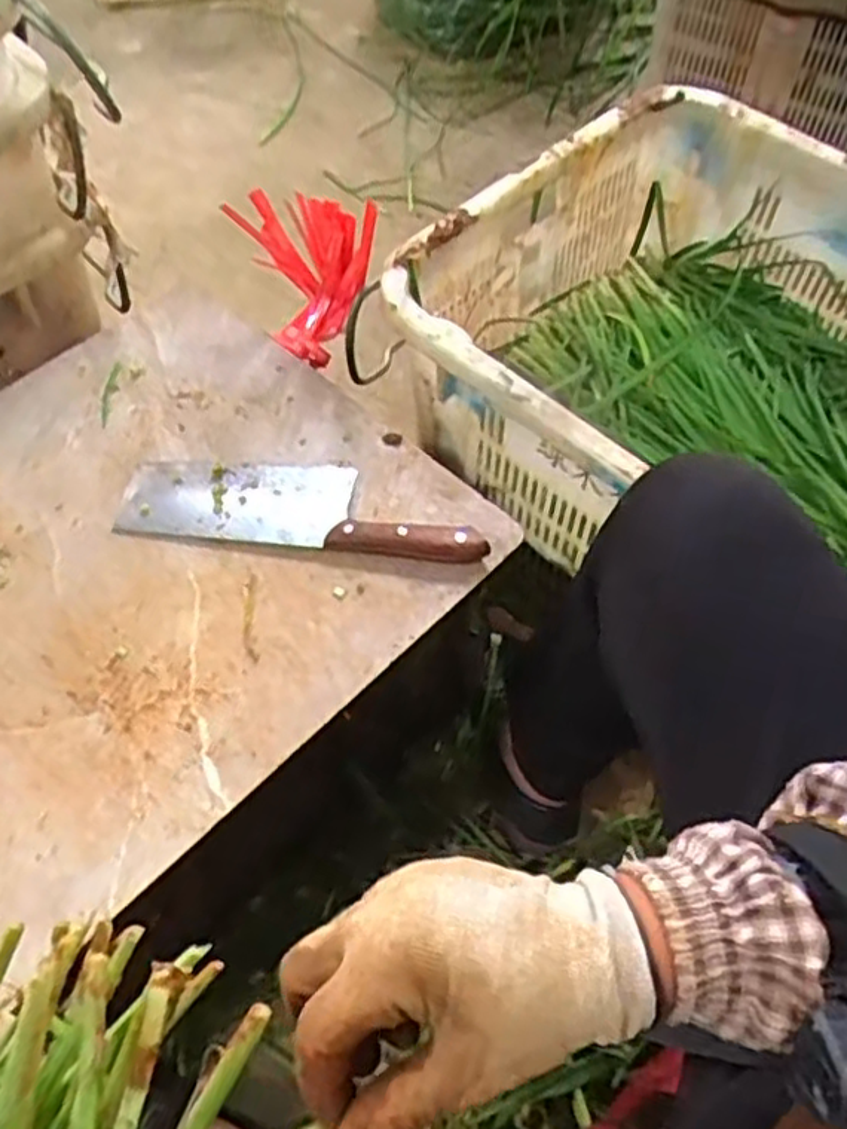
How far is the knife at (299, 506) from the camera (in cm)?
67.3
